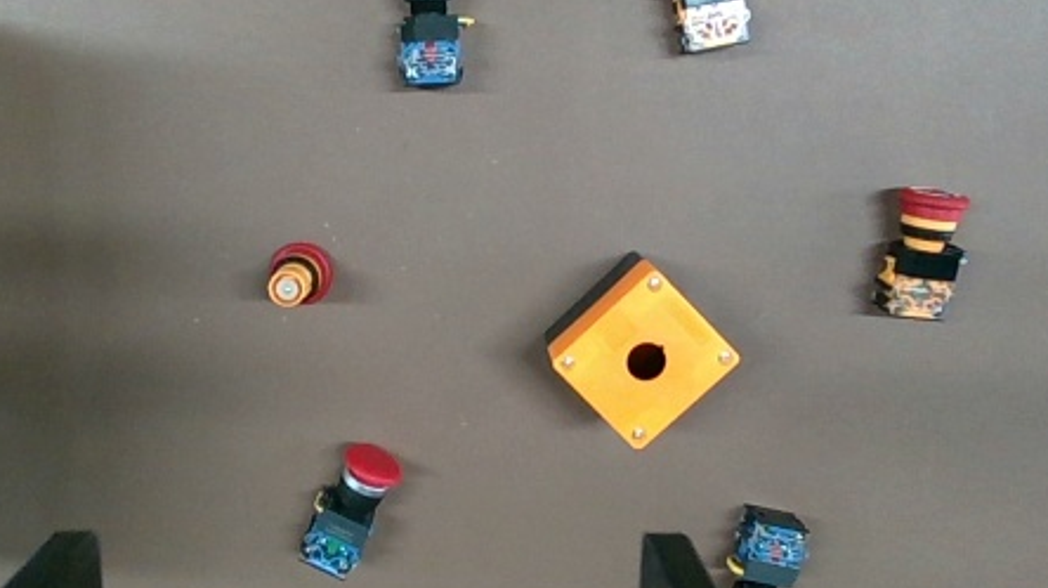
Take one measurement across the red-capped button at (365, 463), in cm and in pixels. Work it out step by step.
True size ≈ 3.7 cm
Opposite edges: (346, 453), (401, 481)
Size in the image = sqrt((401 - 346)^2 + (481 - 453)^2) = 62 px
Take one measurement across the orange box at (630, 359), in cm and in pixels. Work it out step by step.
True size ≈ 7.8 cm
Opposite edges: (588, 402), (689, 302)
Size in the image = sqrt((689 - 588)^2 + (402 - 302)^2) = 142 px
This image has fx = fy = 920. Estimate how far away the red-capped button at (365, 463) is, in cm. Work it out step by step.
Distance from the camera = focal length * true size / size in the image = 920 * 3.7 / 62 = 54.9 cm
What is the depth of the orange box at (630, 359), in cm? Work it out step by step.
Distance from the camera = focal length * true size / size in the image = 920 * 7.8 / 142 = 50.5 cm
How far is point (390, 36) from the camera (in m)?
0.533
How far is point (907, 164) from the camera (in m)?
0.540
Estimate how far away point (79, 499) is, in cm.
58.8
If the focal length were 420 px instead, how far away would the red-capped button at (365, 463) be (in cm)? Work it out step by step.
Distance from the camera = focal length * true size / size in the image = 420 * 3.7 / 62 = 25.1 cm
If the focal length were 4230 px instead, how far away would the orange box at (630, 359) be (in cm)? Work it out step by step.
Distance from the camera = focal length * true size / size in the image = 4230 * 7.8 / 142 = 232.4 cm
